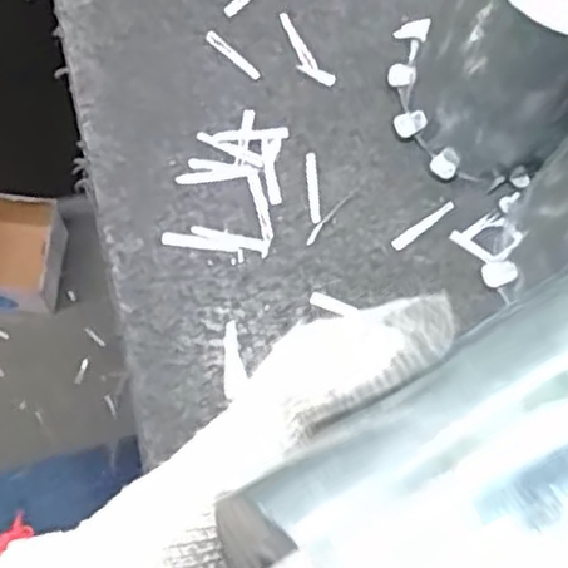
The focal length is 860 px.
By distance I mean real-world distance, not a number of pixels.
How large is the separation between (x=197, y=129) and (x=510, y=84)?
0.494 ft

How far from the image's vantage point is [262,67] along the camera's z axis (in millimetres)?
457

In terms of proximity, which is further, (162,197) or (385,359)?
(162,197)

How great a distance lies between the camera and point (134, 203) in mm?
423

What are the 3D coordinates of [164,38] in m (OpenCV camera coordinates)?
(-0.063, -0.128, 0.457)

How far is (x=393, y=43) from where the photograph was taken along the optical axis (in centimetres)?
46.5

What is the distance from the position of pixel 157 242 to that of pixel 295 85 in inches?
4.40

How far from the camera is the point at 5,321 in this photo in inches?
46.14

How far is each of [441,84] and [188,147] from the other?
0.12m

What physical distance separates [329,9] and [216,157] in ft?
0.35

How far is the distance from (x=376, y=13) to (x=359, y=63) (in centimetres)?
3.1

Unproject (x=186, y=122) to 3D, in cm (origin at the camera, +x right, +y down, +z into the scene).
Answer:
(-5.0, -8.1, 44.0)

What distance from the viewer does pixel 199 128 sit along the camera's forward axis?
0.44 meters

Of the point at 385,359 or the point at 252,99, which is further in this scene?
the point at 252,99

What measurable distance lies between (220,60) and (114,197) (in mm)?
94

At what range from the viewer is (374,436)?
0.17 metres

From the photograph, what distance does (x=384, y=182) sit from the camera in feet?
1.45

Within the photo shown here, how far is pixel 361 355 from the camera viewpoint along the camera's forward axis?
0.578 ft

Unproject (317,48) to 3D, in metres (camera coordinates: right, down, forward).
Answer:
(0.017, -0.123, 0.465)

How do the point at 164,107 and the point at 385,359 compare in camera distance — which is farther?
the point at 164,107

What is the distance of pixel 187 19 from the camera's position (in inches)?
18.20
